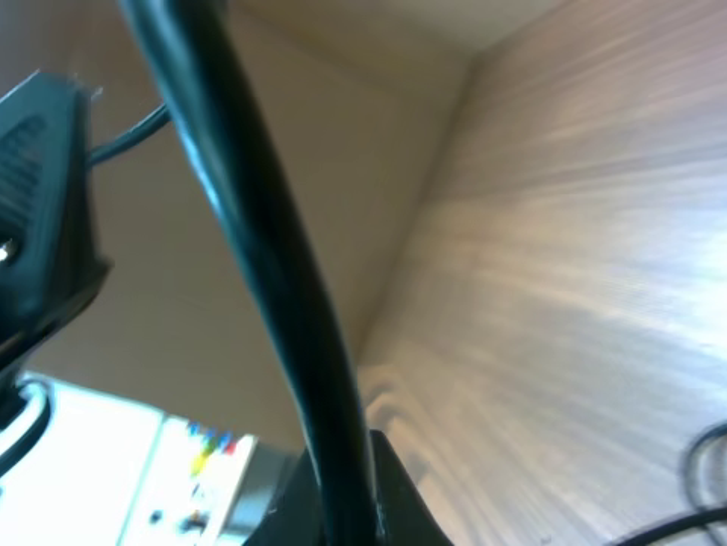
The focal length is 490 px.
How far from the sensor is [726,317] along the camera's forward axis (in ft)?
1.072

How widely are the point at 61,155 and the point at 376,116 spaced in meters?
0.746

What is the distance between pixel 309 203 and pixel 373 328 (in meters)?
0.251

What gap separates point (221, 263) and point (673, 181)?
25.82 inches

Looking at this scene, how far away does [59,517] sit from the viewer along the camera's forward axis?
1.999 metres

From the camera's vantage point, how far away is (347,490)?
0.064 meters

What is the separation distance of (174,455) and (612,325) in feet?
6.846

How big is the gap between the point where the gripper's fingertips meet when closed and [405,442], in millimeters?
591

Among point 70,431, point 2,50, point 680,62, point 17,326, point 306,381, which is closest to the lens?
point 306,381

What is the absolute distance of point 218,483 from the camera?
6.785 ft

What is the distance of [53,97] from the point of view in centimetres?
16.5

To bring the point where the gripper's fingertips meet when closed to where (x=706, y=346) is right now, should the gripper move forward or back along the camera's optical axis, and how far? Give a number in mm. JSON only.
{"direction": "forward", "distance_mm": 238}

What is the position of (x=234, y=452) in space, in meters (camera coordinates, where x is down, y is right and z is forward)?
(0.760, -0.549, 2.060)

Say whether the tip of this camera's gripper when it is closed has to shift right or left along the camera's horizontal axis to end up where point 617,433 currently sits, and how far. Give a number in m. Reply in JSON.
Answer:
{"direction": "right", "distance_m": 0.193}

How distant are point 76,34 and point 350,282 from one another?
1.928 feet

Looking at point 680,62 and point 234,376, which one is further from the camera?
point 234,376

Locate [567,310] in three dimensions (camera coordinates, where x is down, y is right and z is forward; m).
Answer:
(0.035, 0.191, 0.464)

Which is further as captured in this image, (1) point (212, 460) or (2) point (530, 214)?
(1) point (212, 460)

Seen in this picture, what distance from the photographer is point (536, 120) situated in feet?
2.041

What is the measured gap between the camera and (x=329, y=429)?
0.205ft

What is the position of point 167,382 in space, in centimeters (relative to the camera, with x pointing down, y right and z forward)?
(19.1, -34.1, 84.2)

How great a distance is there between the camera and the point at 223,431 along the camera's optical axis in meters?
0.879

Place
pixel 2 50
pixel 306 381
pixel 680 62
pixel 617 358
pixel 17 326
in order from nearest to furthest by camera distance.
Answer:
pixel 306 381 → pixel 17 326 → pixel 617 358 → pixel 680 62 → pixel 2 50

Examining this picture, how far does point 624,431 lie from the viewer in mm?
366

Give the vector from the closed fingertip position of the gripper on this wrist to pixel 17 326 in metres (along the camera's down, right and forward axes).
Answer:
(-0.016, -0.120, 0.074)

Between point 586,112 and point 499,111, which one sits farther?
point 499,111
